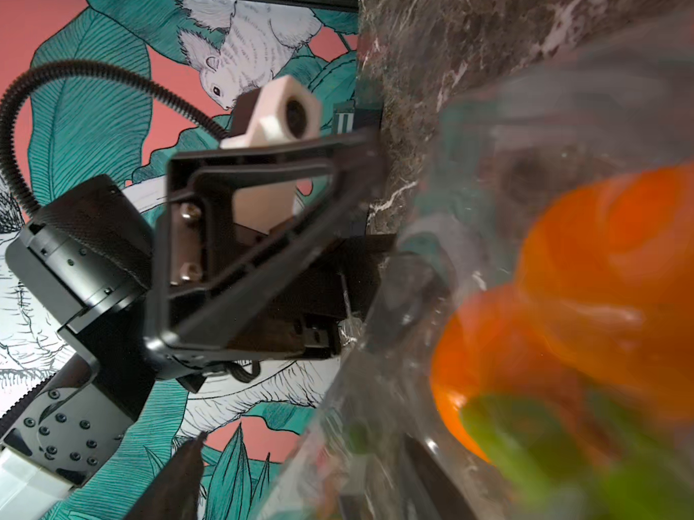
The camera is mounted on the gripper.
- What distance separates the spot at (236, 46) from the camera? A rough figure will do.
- The image puts the spot at (236, 46) at a depth of 553 millimeters.
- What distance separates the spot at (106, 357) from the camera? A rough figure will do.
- The depth at the spot at (106, 357) is 180 millimeters.
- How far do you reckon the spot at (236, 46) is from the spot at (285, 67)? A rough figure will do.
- The distance of the spot at (236, 46) from the spot at (285, 67) is about 87 millimeters.
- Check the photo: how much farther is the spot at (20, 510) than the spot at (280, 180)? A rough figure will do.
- Taking the spot at (280, 180) as the reference, the spot at (20, 510) is farther away by 73 millimeters.
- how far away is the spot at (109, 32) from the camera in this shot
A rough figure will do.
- The spot at (109, 32) appears at a camera distance of 500 millimeters.
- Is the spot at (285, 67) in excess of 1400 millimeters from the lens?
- No
